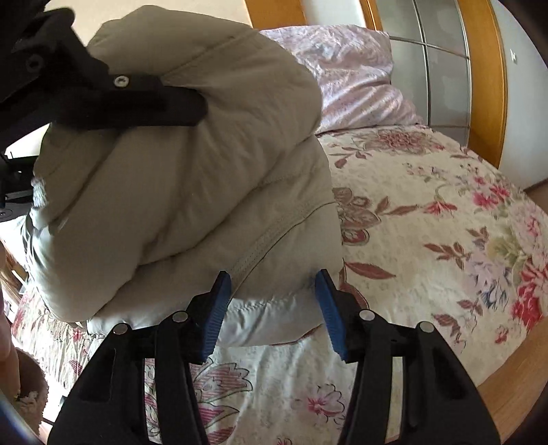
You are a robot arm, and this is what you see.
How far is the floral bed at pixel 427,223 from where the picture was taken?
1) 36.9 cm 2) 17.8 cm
2
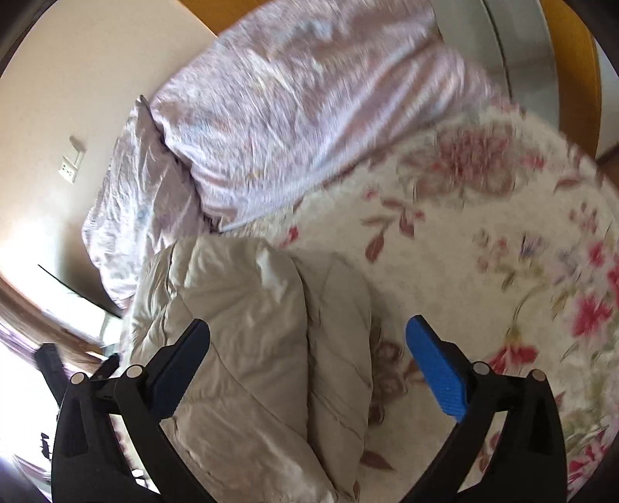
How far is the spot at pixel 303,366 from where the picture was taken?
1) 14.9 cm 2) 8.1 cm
1
